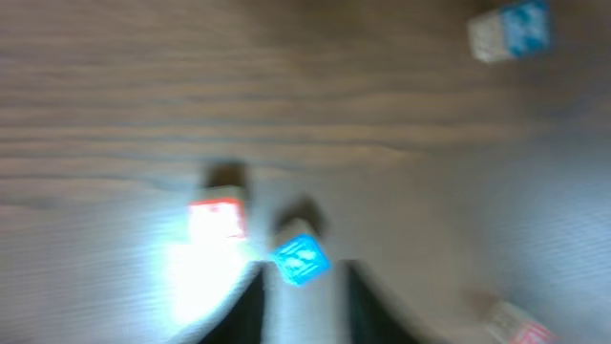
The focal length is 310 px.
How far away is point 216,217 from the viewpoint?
0.198 meters

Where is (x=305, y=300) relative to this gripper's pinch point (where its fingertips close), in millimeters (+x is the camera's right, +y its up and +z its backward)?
(3, -72, -160)

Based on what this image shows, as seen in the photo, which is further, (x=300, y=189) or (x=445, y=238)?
(x=445, y=238)

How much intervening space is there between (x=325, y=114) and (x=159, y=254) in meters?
0.160

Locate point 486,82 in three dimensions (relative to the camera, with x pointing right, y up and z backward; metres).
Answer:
(0.142, 0.068, -0.237)

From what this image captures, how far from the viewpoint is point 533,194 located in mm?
264

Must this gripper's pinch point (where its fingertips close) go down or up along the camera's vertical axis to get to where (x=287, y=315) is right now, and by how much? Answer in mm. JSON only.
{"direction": "down", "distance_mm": 85}

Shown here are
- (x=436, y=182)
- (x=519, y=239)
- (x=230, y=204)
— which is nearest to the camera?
(x=230, y=204)

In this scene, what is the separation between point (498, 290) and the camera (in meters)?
0.281

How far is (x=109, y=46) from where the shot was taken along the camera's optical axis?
7.70 inches

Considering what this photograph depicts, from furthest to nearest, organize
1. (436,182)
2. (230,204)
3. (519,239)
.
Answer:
1. (519,239)
2. (436,182)
3. (230,204)

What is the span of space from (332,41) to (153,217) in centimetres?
17.8

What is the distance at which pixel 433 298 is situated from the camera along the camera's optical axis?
27.2 cm

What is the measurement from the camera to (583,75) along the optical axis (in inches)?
9.72

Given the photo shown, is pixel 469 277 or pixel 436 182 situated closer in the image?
pixel 436 182

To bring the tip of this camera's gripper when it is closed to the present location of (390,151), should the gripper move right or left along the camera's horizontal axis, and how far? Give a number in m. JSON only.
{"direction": "right", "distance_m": 0.068}

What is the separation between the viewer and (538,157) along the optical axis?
25.7cm

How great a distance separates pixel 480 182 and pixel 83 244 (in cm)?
30.8

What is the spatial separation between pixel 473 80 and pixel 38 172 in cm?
31.6

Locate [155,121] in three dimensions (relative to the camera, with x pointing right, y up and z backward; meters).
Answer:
(-0.100, 0.033, -0.209)

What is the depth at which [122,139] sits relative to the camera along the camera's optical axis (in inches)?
8.20

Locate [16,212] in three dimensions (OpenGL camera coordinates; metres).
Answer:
(-0.194, -0.029, -0.209)

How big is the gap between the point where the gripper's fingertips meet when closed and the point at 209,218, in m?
0.118

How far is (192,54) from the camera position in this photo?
204 millimetres

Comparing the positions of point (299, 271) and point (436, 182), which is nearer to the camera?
point (299, 271)

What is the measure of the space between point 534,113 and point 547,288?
0.167 metres

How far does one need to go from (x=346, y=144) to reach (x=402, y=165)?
0.161 feet
